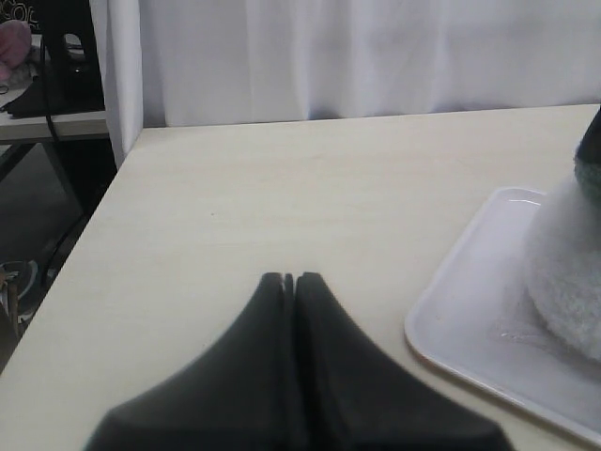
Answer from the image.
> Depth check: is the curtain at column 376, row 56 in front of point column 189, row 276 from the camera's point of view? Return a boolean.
false
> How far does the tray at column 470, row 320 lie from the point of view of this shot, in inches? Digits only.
14
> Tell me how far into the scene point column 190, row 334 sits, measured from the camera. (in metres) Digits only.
0.36
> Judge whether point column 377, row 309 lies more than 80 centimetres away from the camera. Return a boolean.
false
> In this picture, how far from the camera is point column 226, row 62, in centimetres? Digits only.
64
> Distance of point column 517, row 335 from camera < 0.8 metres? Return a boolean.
true
